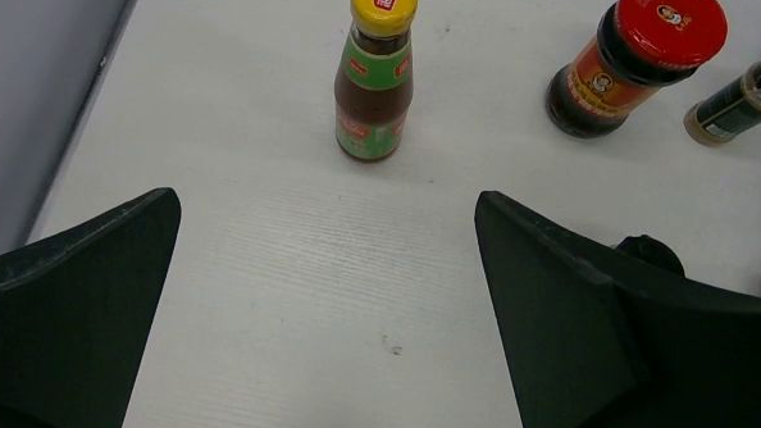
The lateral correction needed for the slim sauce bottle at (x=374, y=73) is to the right.
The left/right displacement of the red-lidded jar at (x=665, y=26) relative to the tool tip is 198 millimetres to the right.
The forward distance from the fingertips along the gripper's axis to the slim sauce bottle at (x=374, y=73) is 126 millimetres.
